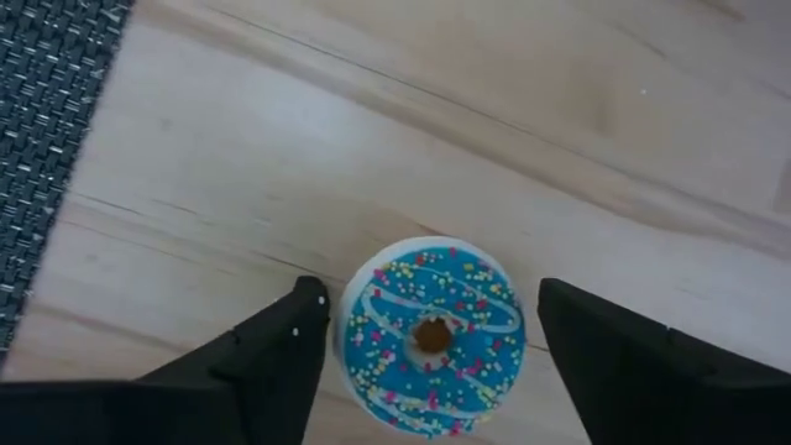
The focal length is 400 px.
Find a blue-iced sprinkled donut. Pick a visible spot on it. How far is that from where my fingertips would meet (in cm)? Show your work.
Where the fingertips would meet: pixel (435, 293), depth ≈ 10.9 cm
Blue-iced sprinkled donut: pixel (433, 279), depth ≈ 9.4 cm
Forward = object depth − fingertip depth = 9.4 − 10.9 = -1.5 cm
Right of the fingertips ≈ -0.2 cm
Down from the fingertips ≈ -0.6 cm
Straight-line distance = √(forward² + right² + down²) = √((-1.5)² + (-0.2)² + (-0.6)²) = 1.6 cm
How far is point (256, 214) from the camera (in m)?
0.106
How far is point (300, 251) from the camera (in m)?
0.107
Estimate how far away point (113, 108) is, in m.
0.100
